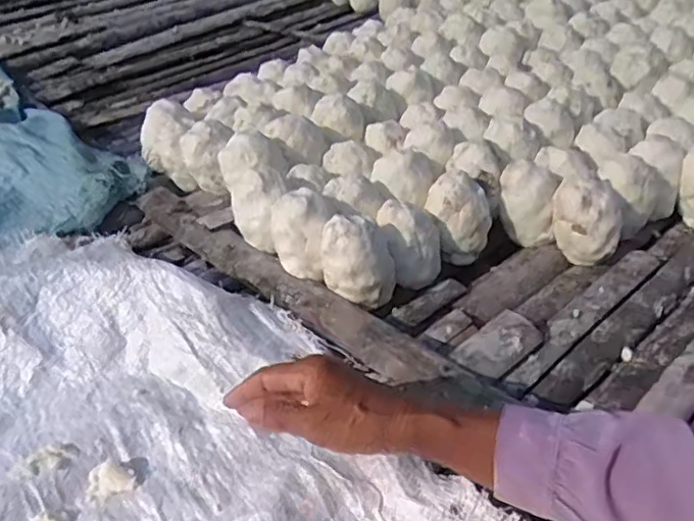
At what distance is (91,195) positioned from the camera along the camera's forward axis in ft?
2.928

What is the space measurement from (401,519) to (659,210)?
0.534 m

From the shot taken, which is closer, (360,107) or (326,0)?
(360,107)

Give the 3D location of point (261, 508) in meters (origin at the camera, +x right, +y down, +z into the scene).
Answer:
(-0.071, 0.208, 0.542)

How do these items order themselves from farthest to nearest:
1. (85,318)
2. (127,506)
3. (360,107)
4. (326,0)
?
(326,0) > (360,107) > (85,318) > (127,506)

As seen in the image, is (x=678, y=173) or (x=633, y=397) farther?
(x=678, y=173)

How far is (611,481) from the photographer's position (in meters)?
0.400

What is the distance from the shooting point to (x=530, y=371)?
0.655 metres

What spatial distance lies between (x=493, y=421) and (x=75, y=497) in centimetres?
40.2

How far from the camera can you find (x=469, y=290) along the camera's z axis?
0.765 m

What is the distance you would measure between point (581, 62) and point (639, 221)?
1.081 ft

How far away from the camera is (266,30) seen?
4.638 ft

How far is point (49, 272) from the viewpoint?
0.722 metres

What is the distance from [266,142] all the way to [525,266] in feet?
1.190

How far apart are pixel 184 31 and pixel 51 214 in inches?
26.35

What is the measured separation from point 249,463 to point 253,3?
1171 millimetres

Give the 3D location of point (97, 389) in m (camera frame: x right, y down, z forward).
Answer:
(-0.260, 0.135, 0.677)

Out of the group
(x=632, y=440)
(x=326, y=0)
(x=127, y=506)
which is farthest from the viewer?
(x=326, y=0)

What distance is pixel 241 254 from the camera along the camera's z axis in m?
0.794

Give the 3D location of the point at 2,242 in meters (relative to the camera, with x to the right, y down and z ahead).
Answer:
(-0.448, -0.024, 0.845)

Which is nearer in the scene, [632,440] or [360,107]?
[632,440]

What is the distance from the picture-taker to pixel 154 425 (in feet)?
2.086

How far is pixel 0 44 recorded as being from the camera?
1371 millimetres
